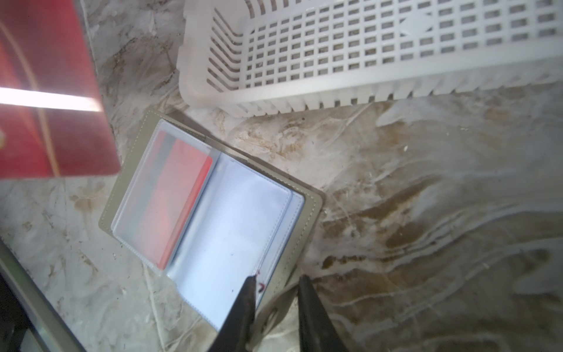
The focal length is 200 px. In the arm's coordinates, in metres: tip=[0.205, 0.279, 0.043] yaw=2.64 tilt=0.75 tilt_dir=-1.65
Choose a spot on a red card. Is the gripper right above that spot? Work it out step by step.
Red card: pixel (182, 195)
Where the gripper would land: (295, 273)
Gap right in the image ≈ -0.085 m
Gap up in the image ≈ 0.046 m
Image right, in the arm's axes = (cos(yaw), sin(yaw)) = (cos(2.64), sin(2.64)) = (-0.877, 0.481)
Image up, in the arm's axes = (-sin(yaw), cos(yaw)) = (-0.481, -0.877)
Move = gap right * image right + gap up * image up = -0.085 * (-0.877, 0.481) + 0.046 * (-0.481, -0.877) = (0.052, -0.081) m
New position = tip + move = (0.205, 0.279) + (0.052, -0.081) = (0.257, 0.198) m
Length of the move = sqrt(0.052^2 + (-0.081)^2) = 0.096 m
Lined up (within 0.02 m)? 0.096 >= 0.02, so no
